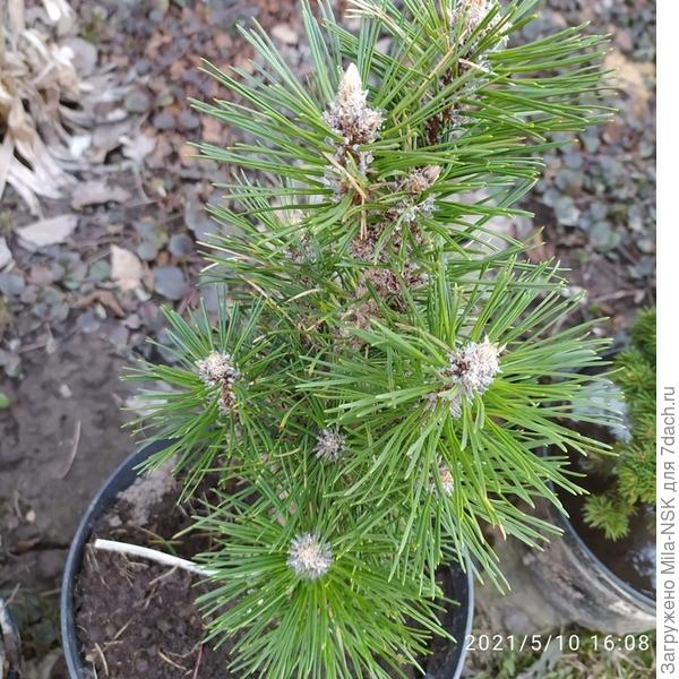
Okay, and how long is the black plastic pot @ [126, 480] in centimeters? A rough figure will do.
22 centimeters.
